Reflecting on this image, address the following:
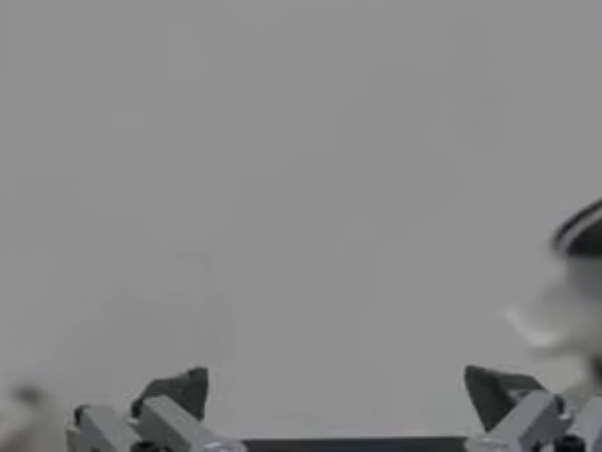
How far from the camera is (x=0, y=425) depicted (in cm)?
61.8

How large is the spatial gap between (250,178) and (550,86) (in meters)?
0.307

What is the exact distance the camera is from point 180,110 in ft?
2.134

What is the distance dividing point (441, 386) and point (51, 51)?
1.725 ft

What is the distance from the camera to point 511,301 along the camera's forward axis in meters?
0.636

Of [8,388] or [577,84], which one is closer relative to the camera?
[577,84]

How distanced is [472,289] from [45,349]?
0.449 m

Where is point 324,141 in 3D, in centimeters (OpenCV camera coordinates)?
(2.3, -8.4, 64.0)

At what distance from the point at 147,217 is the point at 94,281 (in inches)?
3.49

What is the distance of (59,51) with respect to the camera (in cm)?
65.8

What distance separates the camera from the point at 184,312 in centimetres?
66.4

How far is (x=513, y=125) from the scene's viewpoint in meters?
0.623

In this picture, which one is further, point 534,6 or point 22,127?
point 22,127

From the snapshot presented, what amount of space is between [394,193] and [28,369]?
42.8cm

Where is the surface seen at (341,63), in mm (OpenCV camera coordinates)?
(41, -161, 633)

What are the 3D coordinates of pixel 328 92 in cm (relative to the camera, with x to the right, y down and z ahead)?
(2.7, -13.2, 63.7)

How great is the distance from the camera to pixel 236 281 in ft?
2.157

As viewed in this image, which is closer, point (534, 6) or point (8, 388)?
point (534, 6)

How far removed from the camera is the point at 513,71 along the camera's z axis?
0.619 m

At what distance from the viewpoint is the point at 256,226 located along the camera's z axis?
652 mm

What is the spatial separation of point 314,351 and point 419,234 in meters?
0.160
